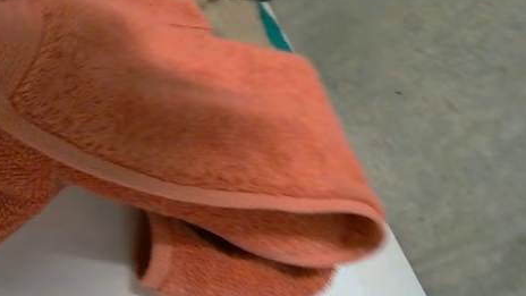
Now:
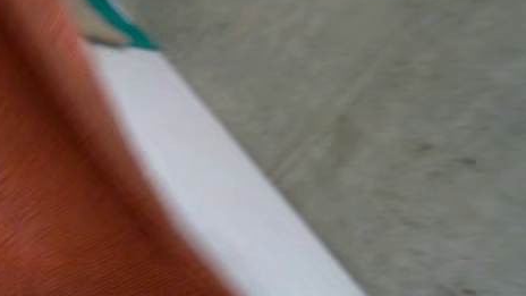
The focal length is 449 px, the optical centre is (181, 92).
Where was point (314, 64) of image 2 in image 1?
[502, 170]
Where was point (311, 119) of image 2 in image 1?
[482, 227]
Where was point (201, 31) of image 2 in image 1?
[372, 90]
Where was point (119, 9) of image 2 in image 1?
[285, 39]
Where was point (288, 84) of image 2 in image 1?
[463, 180]
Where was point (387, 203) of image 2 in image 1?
out of view
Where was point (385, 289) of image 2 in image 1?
out of view
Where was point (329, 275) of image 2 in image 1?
out of view
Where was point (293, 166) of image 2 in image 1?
[446, 266]
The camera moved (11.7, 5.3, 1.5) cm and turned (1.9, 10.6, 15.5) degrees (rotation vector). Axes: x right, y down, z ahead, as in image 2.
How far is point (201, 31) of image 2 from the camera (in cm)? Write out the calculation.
Same point in image 1: (372, 90)
Lens distortion: small
Without the rotation = (372, 90) rotated by (-1.9, -10.6, -15.5) degrees = (276, 67)
Disparity in x = 276 − 201 = 75 px
Pixels from centre = 276 − 181 = 95 px
Depth = (focal length × move right − pixels from centre × move ahead) / disparity = (449 × 11.7 − 95 × 1.5) / 75 = (5253.3 − 142.5) / 75 = 5110.8 / 75 = 68.1 cm
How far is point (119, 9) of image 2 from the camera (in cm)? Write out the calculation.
Same point in image 1: (285, 39)
Lens distortion: small
Without the rotation = (285, 39) rotated by (-1.9, -10.6, -15.5) degrees = (186, 41)
Disparity in x = 186 − 119 = 67 px
Pixels from centre = 186 − 181 = 5 px
Depth = (focal length × move right − pixels from centre × move ahead) / disparity = (449 × 11.7 − 5 × 1.5) / 67 = (5253.3 − 7.5) / 67 = 5245.8 / 67 = 78.3 cm
